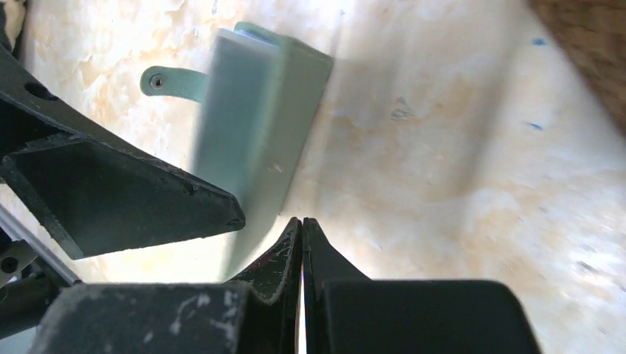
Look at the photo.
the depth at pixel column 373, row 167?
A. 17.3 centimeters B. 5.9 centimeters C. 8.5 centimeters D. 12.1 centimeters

A

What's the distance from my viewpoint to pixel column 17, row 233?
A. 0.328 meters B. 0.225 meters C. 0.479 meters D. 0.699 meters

C

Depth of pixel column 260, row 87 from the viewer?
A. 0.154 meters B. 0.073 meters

A

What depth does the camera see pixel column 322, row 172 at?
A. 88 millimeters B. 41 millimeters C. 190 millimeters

C

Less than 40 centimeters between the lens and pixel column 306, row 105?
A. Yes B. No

A

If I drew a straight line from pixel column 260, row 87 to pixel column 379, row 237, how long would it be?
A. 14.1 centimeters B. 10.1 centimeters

B

